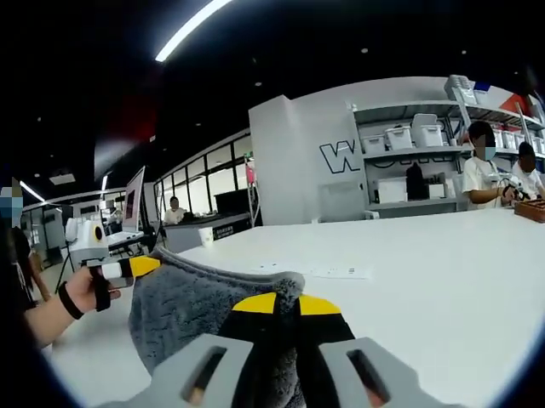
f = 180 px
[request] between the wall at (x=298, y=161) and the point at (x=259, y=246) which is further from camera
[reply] the wall at (x=298, y=161)
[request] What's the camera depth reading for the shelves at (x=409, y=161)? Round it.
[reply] around 2.0 metres
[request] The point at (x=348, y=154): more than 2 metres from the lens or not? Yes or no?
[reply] yes
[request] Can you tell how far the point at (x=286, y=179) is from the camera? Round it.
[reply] around 2.7 metres
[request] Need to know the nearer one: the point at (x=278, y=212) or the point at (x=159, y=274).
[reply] the point at (x=159, y=274)
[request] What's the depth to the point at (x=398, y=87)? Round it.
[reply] around 1.8 metres
